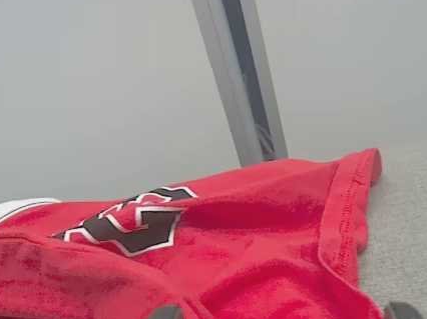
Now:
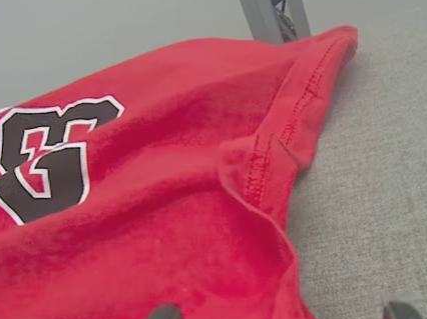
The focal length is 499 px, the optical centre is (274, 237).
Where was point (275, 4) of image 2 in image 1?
[257, 124]
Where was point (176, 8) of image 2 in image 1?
[167, 121]
